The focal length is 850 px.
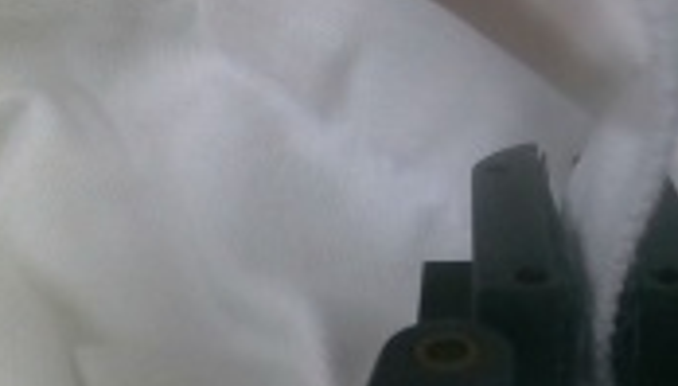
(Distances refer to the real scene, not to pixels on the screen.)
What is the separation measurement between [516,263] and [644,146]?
0.056 feet

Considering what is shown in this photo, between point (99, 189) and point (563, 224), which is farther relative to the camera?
point (99, 189)

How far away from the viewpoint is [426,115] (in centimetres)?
9.7

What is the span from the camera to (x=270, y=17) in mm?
100

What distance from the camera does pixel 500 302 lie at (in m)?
0.075

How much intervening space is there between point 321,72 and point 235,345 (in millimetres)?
33

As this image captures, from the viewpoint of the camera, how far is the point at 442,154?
0.097 metres

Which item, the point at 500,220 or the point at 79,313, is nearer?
the point at 500,220

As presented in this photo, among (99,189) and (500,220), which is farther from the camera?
(99,189)

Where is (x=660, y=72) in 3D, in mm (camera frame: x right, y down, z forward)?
(32, -12, 80)

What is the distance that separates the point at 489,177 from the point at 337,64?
2.3 centimetres

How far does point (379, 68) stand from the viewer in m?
0.098

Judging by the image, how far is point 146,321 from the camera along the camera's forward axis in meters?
0.105

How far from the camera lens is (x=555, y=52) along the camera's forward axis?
3.75 inches

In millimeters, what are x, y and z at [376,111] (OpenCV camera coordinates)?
(5, -10, 99)

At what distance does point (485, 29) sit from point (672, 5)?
2.6cm

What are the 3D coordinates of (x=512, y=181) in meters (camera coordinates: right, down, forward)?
(0.019, -0.001, 0.088)

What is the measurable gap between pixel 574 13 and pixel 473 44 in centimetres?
1.2

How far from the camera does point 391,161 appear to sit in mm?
98

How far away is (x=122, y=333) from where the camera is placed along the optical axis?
0.344ft
